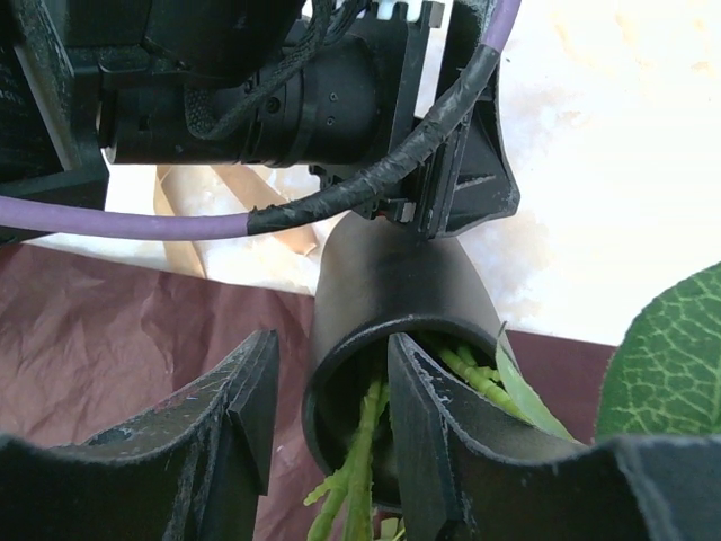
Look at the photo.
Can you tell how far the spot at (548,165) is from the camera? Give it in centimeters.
About 39 cm

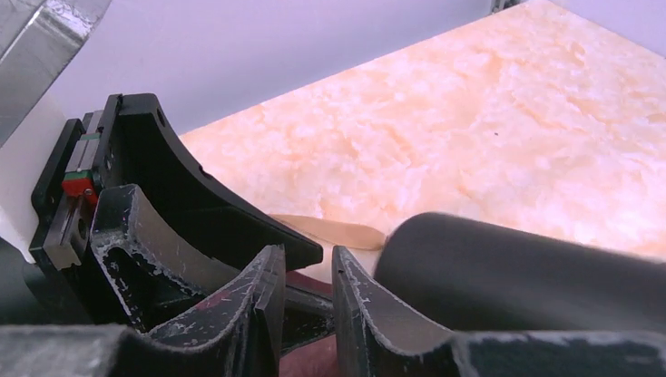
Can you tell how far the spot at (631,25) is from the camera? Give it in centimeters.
About 49 cm

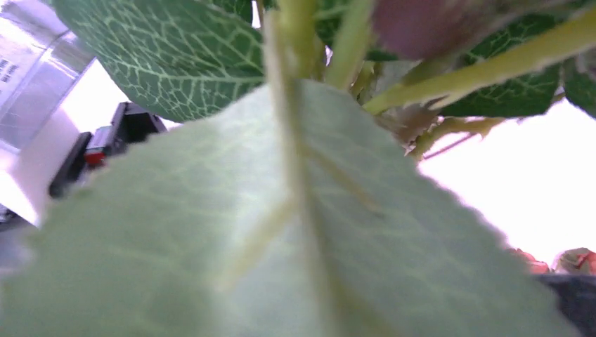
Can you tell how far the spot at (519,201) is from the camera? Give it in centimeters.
About 40 cm

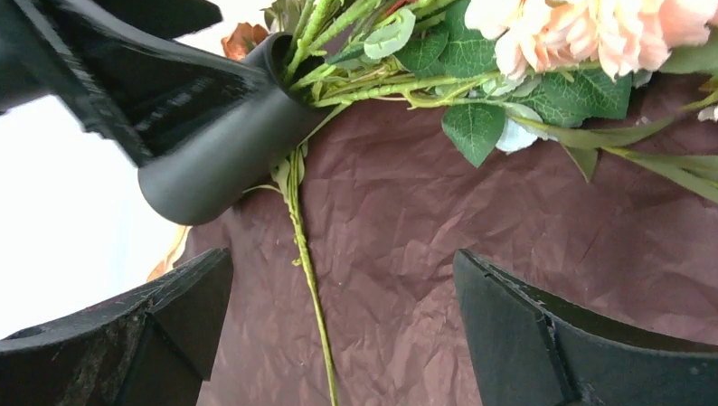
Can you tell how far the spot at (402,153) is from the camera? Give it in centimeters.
About 28 cm

